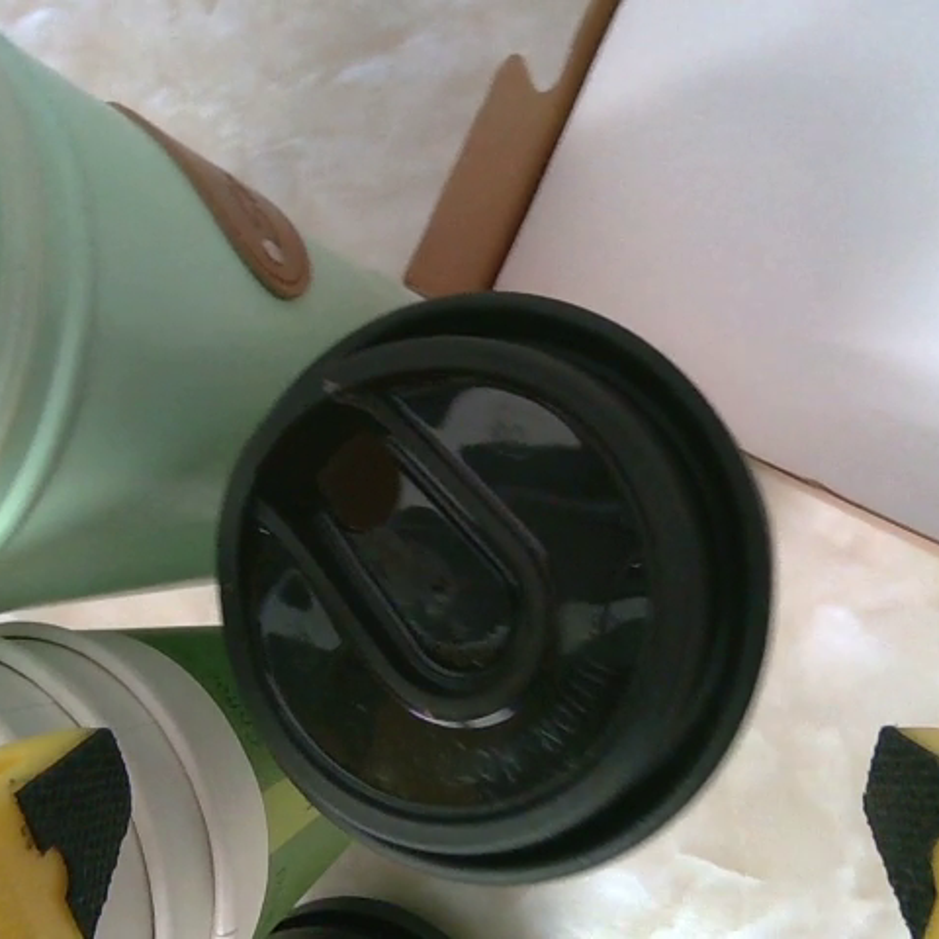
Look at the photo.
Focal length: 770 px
From the camera's view, is it untrue that the mint cup @ (47,353) is not to the right of the takeout coffee @ (495,589)?
no
Splitting the picture with one vertical line so the takeout coffee @ (495,589) and the mint cup @ (47,353) land on different sides, which side gets the takeout coffee @ (495,589): right or left?
right
